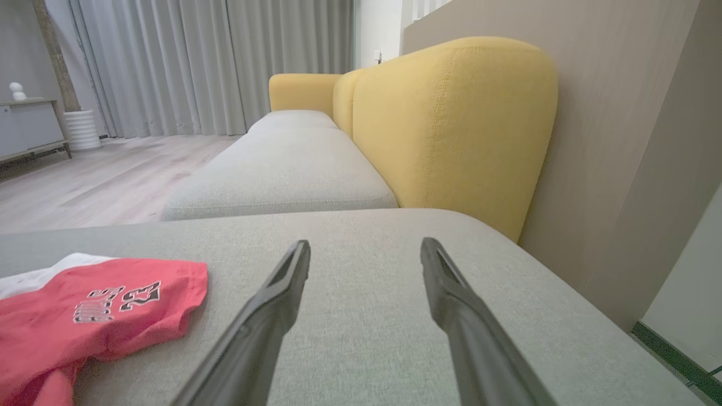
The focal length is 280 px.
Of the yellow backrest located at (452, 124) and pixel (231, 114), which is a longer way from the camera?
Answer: pixel (231, 114)
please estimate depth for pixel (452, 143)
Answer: around 58.8 centimetres
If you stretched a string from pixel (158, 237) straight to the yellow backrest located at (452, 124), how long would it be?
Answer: around 55.2 centimetres
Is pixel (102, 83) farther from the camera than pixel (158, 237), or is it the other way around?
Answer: pixel (102, 83)
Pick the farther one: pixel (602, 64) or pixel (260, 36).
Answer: pixel (260, 36)
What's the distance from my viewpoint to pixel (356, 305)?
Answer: around 27.1 centimetres
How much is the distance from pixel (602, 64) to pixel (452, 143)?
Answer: around 31.3 centimetres
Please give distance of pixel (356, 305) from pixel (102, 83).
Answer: around 431.4 centimetres
